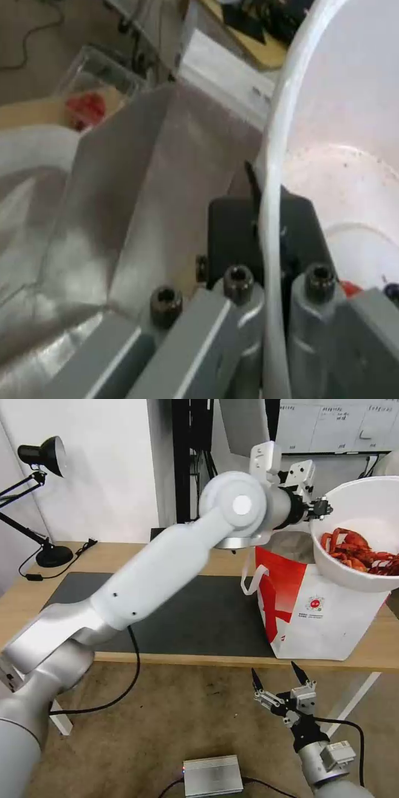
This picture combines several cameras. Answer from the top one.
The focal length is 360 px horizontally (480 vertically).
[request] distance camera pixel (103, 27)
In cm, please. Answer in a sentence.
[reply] In this image, the depth of pixel (103, 27) is roughly 232.9 centimeters.
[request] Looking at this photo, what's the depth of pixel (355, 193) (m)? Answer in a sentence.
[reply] The range from the camera to pixel (355, 193) is 0.219 meters.
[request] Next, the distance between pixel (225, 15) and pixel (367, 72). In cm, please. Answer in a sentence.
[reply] The segment joining pixel (225, 15) and pixel (367, 72) has a length of 118.6 centimeters.
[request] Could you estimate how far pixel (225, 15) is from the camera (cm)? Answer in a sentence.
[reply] The distance between the lens and pixel (225, 15) is 129.6 centimeters.
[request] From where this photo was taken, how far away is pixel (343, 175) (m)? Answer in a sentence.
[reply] Pixel (343, 175) lies at roughly 0.220 meters from the camera.
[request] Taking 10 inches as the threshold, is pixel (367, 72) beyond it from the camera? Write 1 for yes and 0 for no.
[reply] 0
